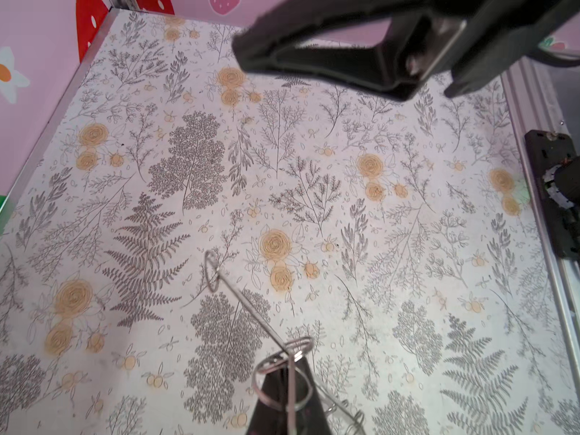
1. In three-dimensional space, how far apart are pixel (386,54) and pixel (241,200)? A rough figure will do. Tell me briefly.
About 26 cm, straight-line.
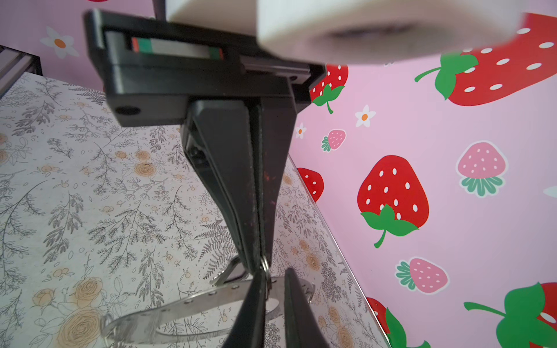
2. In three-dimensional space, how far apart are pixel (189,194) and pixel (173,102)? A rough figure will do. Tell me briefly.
About 40 cm, straight-line.
